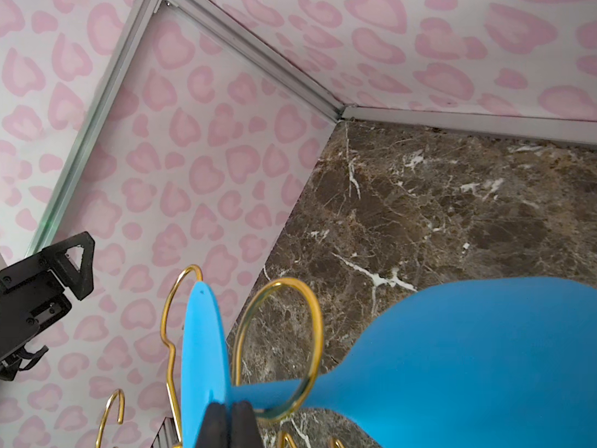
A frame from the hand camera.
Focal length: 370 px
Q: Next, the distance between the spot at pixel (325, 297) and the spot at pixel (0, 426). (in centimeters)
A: I'd say 68.3 centimeters.
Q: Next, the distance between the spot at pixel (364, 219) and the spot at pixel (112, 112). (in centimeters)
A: I'd say 44.5 centimeters.
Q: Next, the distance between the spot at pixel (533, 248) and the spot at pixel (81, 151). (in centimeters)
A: I'd say 60.5 centimeters.
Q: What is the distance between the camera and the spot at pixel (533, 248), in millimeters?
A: Approximately 400 millimeters.
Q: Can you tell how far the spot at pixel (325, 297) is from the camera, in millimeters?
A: It's roughly 575 millimeters from the lens.
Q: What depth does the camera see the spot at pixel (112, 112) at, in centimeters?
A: 57.6 centimeters from the camera.
